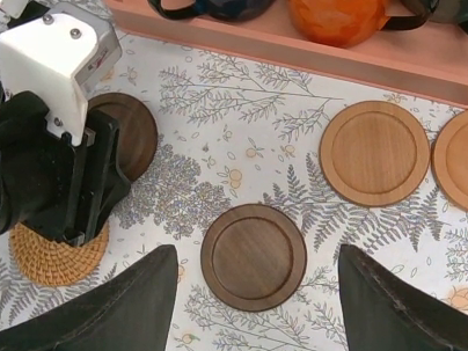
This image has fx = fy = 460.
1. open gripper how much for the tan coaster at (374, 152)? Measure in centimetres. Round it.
I'd put it at 9 cm.
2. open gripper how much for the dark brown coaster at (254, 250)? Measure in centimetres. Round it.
I'd put it at 9 cm.
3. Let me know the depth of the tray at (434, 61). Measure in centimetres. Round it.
I'd estimate 37 cm.
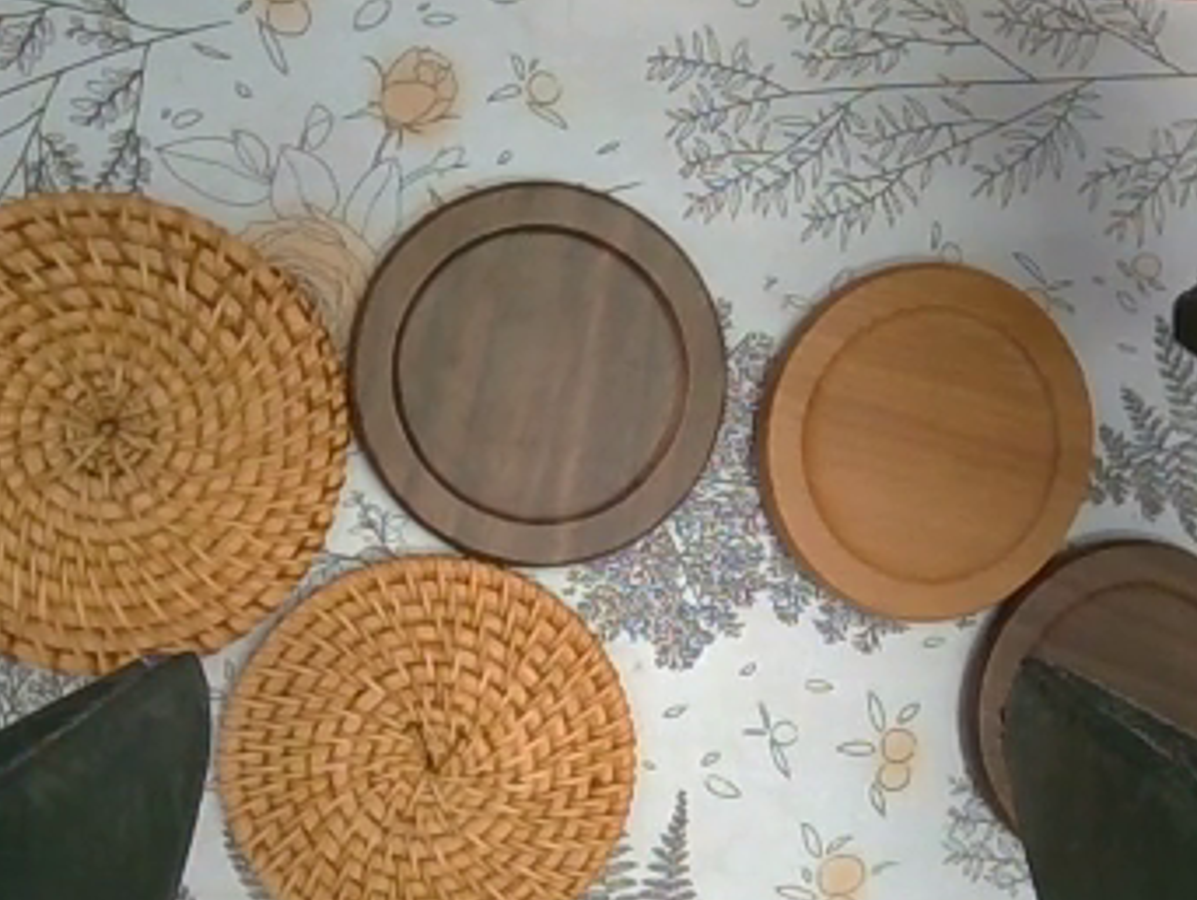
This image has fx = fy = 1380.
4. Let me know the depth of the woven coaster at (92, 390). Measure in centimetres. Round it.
I'd estimate 30 cm.
